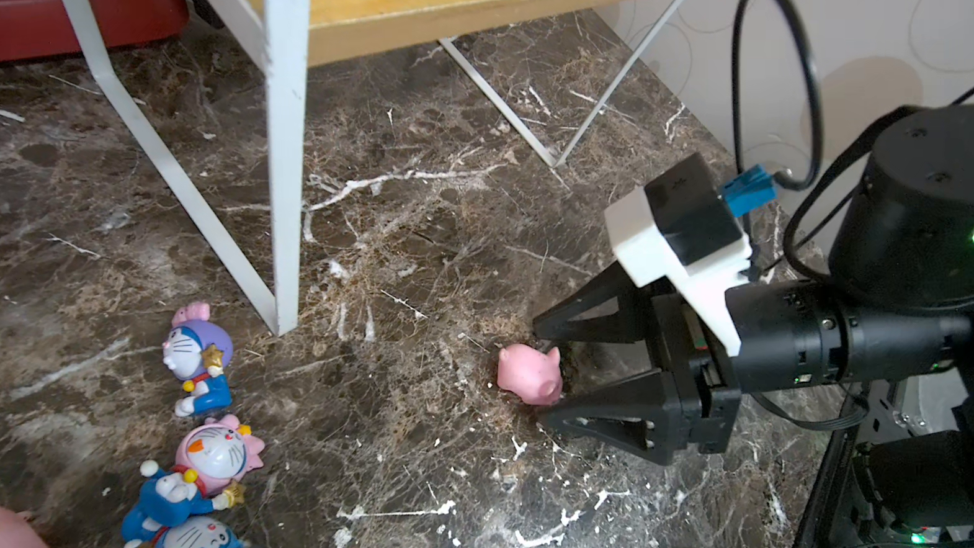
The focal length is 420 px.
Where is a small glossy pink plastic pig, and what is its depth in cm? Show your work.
Position in the image: (527, 372)
Edges: (497, 371), (561, 378)
Span in pixels = sqrt((561 - 497)^2 + (378 - 371)^2) = 64 px
Physical span ≈ 4.1 cm
Distance from the camera = focal length * physical span / span in pixels = 420 * 4.1 / 64 = 26.9 cm
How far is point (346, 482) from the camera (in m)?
0.22
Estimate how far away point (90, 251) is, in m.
0.22
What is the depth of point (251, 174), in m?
0.28
